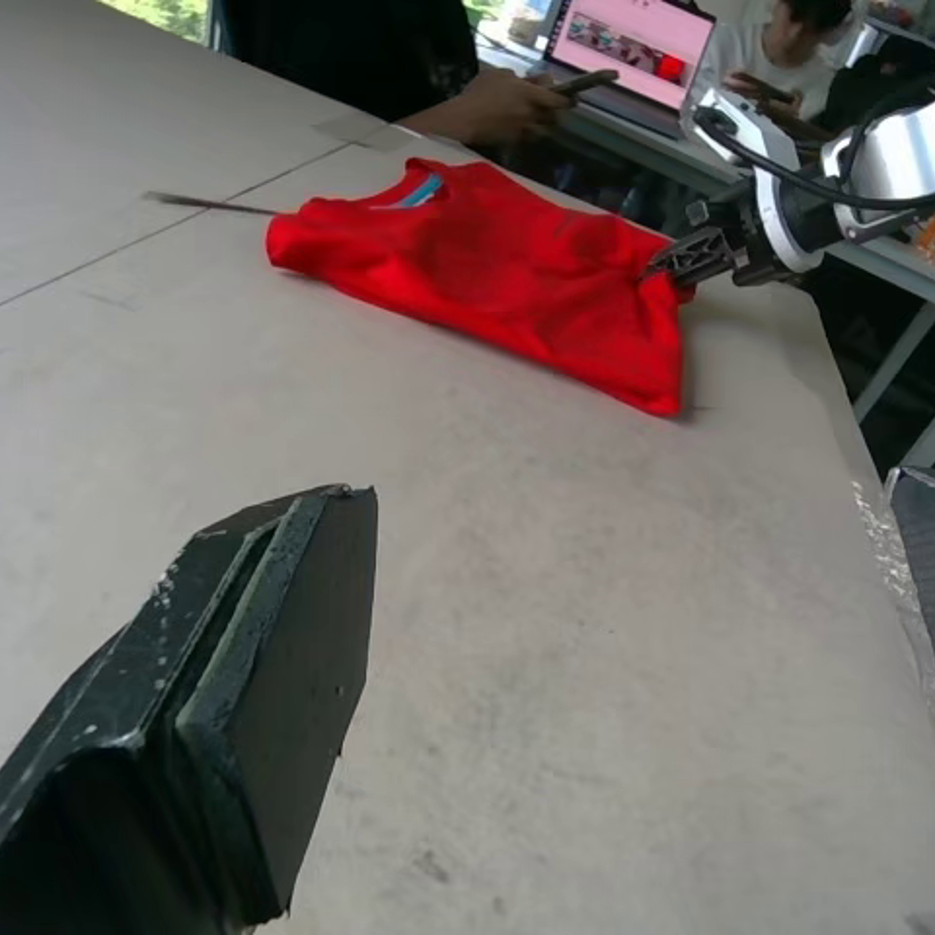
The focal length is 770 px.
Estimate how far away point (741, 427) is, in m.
0.46
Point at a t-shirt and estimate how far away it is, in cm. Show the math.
Pixel: (464, 252)
Endpoints: (344, 200), (678, 331)
Apparent size = √((678 - 344)² + (331 - 200)²) = 359 px
True size ≈ 22.4 cm
Depth = focal length · true size / apparent size = 770 · 22.4 / 359 = 48.0 cm
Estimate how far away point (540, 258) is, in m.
0.54
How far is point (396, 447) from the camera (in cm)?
32.2
